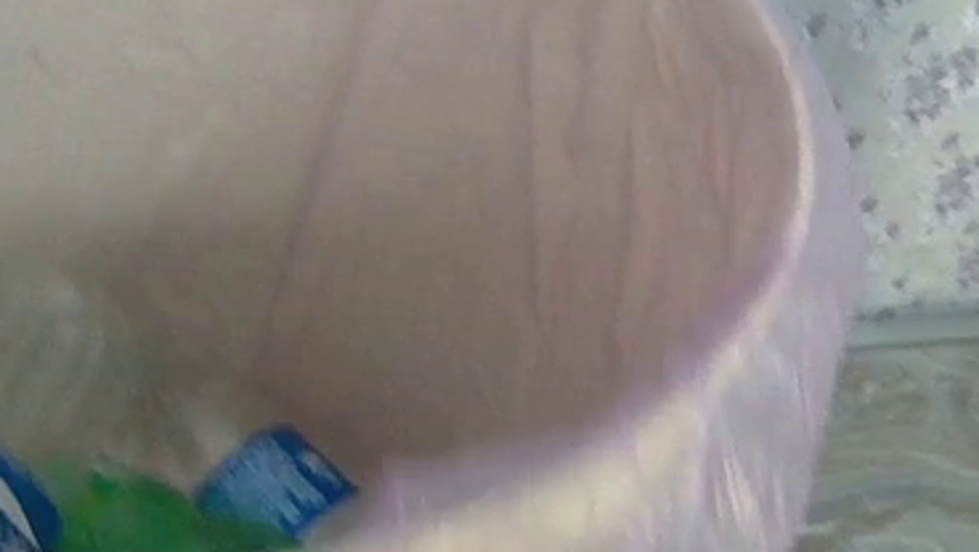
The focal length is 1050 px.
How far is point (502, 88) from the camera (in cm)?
31.2
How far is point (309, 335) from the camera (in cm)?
40.7
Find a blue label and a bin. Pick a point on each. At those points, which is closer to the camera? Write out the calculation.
Blue label: at (277, 481), depth: about 38.3 cm
Bin: at (293, 27), depth: about 32.8 cm
Compare the depths: 32.8 < 38.3
Answer: bin
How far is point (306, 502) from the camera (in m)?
0.381
